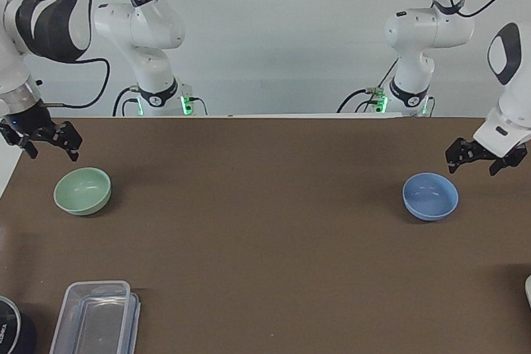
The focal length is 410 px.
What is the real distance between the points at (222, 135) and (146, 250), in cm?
41.3
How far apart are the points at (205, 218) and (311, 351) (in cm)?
41.4
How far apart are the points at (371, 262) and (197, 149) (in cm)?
58.0
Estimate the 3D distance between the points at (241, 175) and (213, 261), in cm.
26.7
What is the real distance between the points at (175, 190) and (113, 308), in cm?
33.6
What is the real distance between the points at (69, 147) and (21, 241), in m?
0.308
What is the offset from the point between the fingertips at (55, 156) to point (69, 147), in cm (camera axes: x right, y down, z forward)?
5.5, -1.5, -4.6
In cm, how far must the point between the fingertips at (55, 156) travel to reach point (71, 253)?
23.4
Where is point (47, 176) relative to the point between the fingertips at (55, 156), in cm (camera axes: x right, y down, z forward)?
-13.3, 3.4, 20.0
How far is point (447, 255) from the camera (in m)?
0.986
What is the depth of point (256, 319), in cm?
88.5
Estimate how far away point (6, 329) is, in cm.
76.6
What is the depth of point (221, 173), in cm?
112.2
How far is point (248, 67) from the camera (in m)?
1.845
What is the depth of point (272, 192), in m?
1.085
